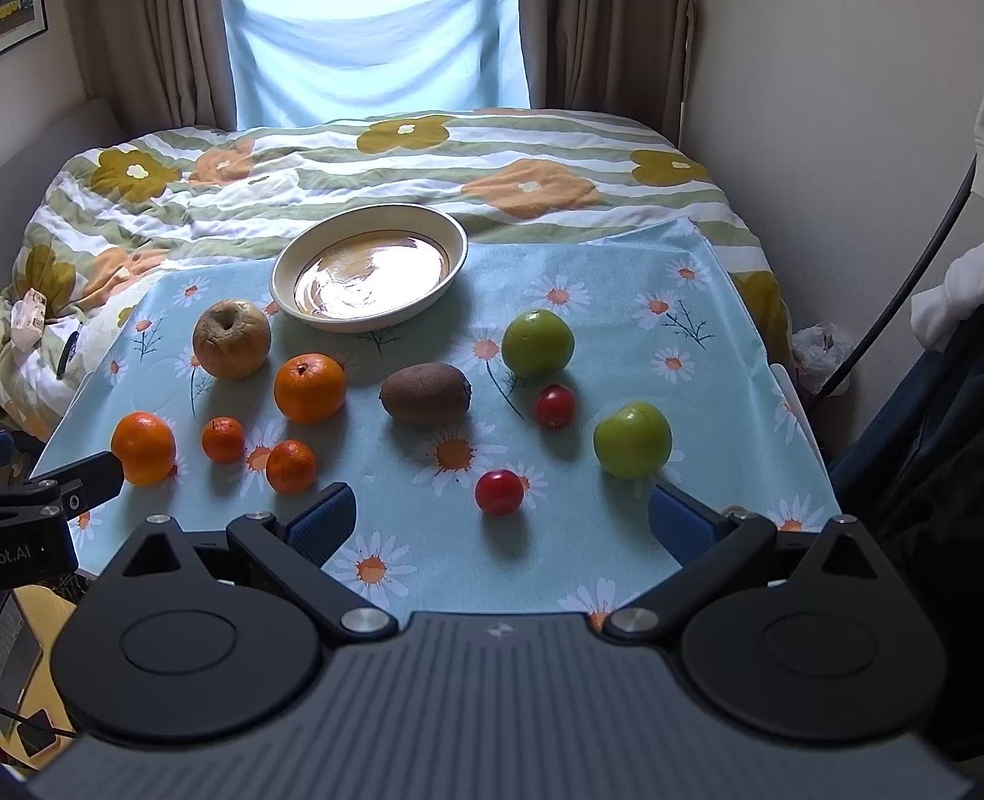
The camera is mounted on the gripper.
the kiwi longest visible dimension: 6.7 cm
the kiwi real width: 4.6 cm
front-most of the flowered duvet seen at (134,212), the cherry tomato seen at (500,490): the cherry tomato
estimated width of the cherry tomato seen at (500,490): 3.1 cm
far object the cream bowl vs the brown wrinkled apple: the cream bowl
